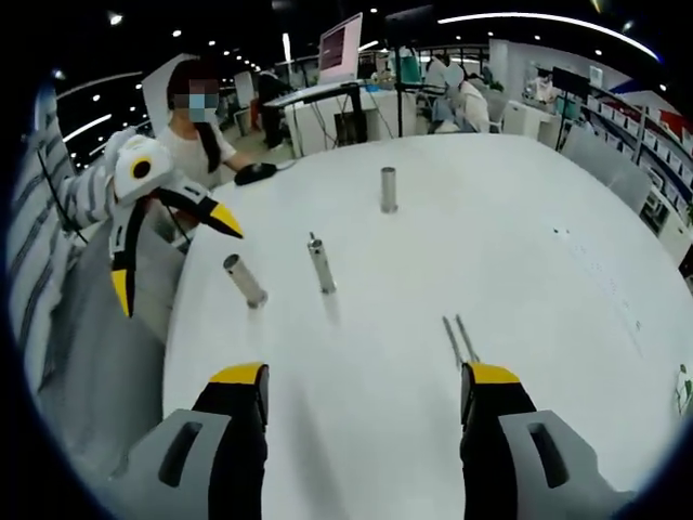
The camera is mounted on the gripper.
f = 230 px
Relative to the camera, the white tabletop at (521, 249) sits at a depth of 25 cm.
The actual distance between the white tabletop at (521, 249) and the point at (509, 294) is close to 8 cm.
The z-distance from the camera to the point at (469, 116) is 154 cm.
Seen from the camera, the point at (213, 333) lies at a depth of 21 cm.
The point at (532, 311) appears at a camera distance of 19 cm.
